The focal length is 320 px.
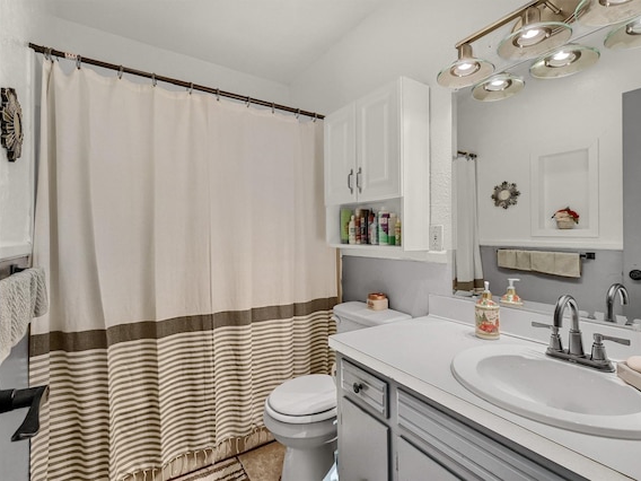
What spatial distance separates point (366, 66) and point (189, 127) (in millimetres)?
1104

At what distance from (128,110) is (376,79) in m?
1.35

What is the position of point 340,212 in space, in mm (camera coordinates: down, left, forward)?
(-176, -128, 2050)

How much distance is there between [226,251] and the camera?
1856 millimetres

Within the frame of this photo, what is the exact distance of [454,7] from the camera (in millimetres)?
1444

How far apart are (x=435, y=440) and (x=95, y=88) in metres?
1.97

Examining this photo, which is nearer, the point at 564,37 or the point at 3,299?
the point at 3,299

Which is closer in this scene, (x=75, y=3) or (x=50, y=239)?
(x=50, y=239)

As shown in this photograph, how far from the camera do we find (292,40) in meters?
2.09

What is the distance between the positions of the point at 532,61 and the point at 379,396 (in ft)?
4.44

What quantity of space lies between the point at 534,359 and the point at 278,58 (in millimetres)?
2335

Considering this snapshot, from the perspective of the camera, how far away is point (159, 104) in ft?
5.53

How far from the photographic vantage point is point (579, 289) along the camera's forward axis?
3.58 feet

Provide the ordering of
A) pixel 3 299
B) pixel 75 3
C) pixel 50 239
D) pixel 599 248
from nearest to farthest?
pixel 3 299 < pixel 599 248 < pixel 50 239 < pixel 75 3

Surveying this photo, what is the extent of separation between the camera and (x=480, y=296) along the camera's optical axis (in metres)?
1.37

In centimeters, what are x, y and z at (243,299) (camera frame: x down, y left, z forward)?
(34, 45, 188)

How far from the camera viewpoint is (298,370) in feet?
6.94

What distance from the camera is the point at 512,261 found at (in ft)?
4.22

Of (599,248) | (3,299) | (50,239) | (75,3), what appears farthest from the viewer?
(75,3)

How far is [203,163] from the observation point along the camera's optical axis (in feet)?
5.86

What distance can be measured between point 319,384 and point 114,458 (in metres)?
1.01

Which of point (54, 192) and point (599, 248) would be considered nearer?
point (599, 248)

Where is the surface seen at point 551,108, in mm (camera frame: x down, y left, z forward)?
(-486, -854, 1165)
